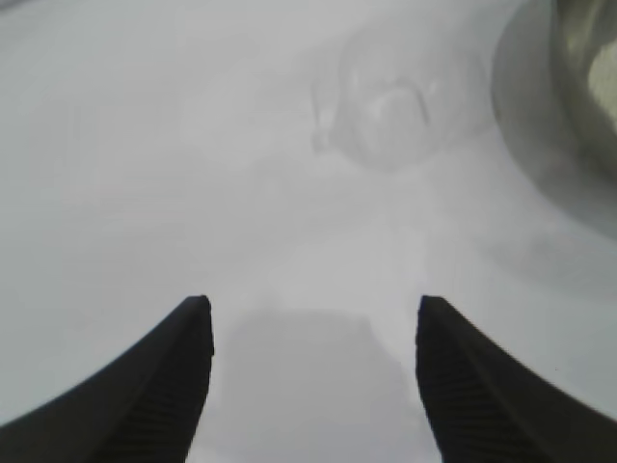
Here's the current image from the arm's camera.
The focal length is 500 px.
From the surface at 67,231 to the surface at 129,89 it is 9.3cm.
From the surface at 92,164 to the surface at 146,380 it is 24.9cm.
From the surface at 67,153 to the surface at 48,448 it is 27.7cm.
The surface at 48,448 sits 6.2cm from the camera.
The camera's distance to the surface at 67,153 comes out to 30.4cm.
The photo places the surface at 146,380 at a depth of 8.2cm.
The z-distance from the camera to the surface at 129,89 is 30.7cm.
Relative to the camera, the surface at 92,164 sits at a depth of 30.0cm.
